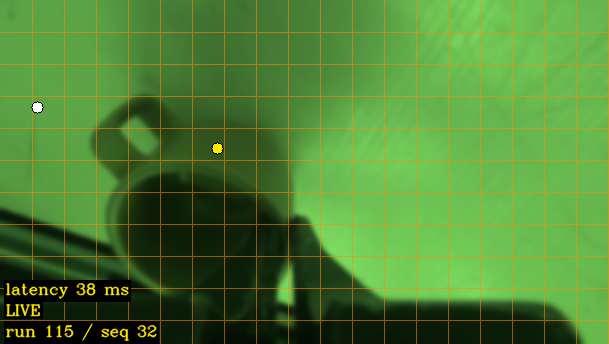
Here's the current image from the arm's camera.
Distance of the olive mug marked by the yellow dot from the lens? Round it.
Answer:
0.13 meters from the camera.
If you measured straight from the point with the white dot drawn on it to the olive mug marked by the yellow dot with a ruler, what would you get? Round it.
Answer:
It's about 0.10 meters.
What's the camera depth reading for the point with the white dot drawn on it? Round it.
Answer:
The point with the white dot drawn on it sits about 0.17 meters away.
